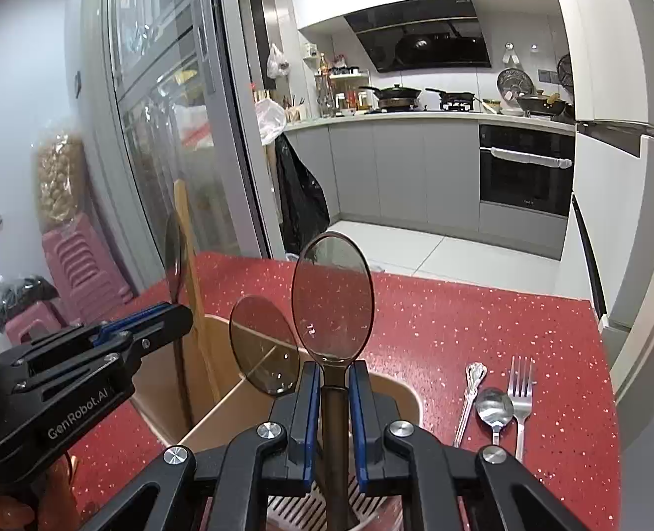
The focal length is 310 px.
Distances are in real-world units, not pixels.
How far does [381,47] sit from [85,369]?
2477 millimetres

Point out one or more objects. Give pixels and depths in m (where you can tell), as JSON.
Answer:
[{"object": "silver spoon", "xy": [494, 409], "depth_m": 0.210}, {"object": "ornate silver handle", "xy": [472, 391], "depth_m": 0.236}, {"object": "fork", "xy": [520, 386], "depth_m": 0.224}, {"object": "cardboard box", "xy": [205, 403]}]

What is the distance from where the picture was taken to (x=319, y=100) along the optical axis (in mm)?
2120

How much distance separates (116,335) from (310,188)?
86.6cm

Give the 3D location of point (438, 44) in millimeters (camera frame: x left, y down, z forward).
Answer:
(-748, -1552, 1598)

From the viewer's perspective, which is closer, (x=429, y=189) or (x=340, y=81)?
(x=429, y=189)

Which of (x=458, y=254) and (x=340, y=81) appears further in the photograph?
(x=340, y=81)

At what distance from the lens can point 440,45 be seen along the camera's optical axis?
62.81 inches

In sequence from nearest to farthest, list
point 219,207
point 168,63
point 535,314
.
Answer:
1. point 535,314
2. point 168,63
3. point 219,207

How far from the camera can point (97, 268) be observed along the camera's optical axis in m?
1.14

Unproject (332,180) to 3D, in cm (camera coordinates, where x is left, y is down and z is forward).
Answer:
(-3.8, -62.0, 216.8)

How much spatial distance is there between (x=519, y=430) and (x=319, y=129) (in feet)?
6.91

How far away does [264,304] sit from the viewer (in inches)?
5.54

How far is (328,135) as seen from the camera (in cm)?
202.6

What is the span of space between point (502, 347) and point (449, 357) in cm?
6.4

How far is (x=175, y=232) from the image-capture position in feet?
0.57

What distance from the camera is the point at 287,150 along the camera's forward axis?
34.47 inches

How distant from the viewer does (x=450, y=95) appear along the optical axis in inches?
62.15
